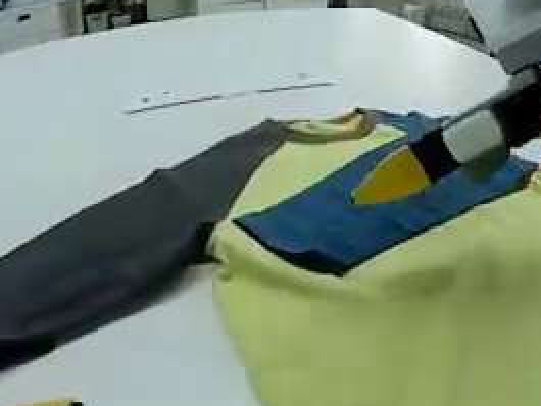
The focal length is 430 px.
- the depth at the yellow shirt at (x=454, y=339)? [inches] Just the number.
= 9.1
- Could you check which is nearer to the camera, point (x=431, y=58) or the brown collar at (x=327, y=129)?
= brown collar at (x=327, y=129)
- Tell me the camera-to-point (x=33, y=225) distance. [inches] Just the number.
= 13.1
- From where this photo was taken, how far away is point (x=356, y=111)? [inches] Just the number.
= 19.6
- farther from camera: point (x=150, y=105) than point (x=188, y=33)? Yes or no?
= no
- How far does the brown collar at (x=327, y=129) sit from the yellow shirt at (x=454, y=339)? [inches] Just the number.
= 10.9
